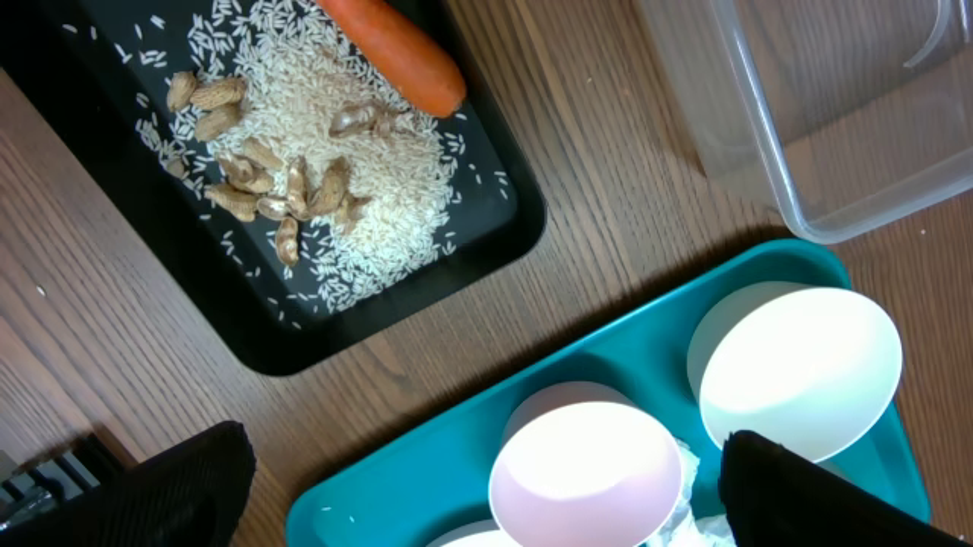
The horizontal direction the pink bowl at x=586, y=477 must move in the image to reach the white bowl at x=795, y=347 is right.
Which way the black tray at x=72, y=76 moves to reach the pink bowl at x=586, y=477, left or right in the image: right.
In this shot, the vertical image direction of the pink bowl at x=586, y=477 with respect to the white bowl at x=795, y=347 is down.
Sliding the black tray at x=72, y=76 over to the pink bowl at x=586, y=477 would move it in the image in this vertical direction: down.
